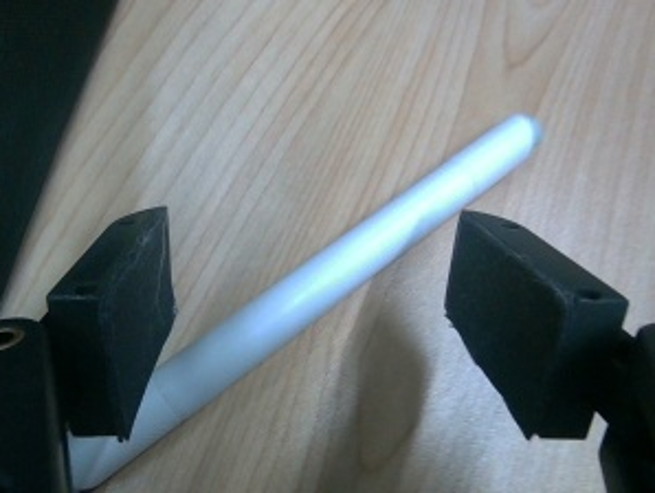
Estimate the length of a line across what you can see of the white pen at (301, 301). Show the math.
True span ≈ 1.2 cm
Endpoints: (284, 277), (314, 318)
Span in the image = sqrt((314 - 284)^2 + (318 - 277)^2) = 51 px
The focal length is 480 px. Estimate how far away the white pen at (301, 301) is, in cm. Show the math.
Depth = focal length * true span / span in the image = 480 * 1.2 / 51 = 11.3 cm
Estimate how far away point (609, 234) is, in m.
0.13
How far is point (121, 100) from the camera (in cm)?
14.6
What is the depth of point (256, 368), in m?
0.11
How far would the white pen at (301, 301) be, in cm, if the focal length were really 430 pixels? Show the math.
Depth = focal length * true span / span in the image = 430 * 1.2 / 51 = 10.1 cm
